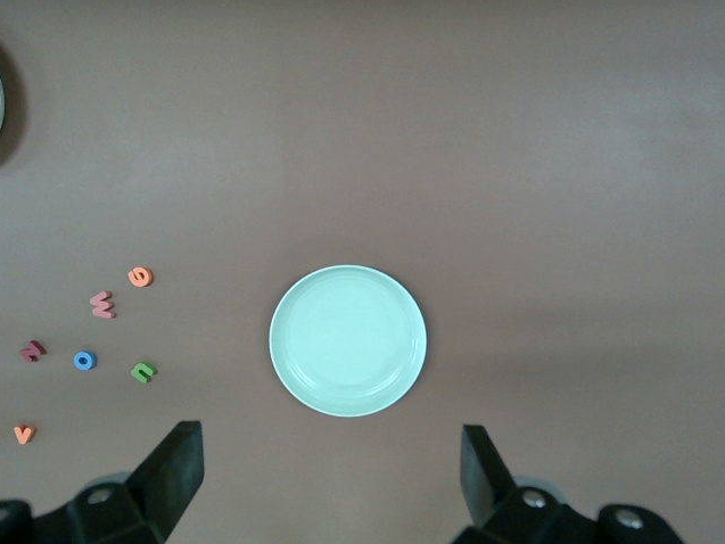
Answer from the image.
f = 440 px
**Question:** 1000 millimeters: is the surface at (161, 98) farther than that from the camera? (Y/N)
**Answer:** N

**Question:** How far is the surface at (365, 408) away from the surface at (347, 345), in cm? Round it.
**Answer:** approximately 9 centimeters

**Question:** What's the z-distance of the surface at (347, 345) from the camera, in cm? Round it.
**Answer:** approximately 58 centimeters

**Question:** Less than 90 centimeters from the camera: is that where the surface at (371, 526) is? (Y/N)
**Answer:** Y

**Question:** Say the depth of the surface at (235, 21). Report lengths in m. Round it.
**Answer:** approximately 0.53 meters

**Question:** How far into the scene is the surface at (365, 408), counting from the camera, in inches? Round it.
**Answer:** approximately 23 inches

